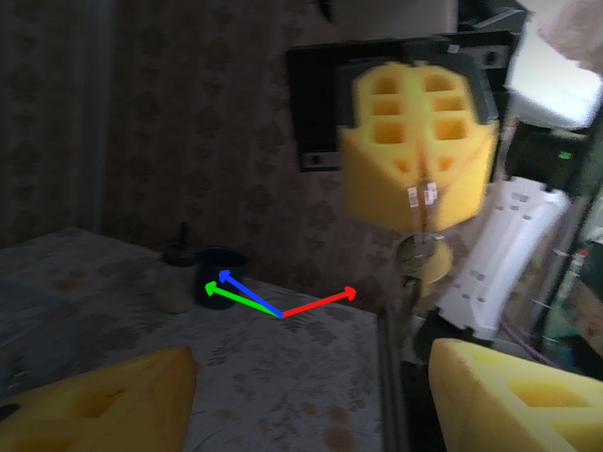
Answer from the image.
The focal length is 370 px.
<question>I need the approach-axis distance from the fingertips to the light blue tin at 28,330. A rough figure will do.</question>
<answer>23 cm</answer>
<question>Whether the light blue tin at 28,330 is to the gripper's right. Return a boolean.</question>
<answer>false</answer>
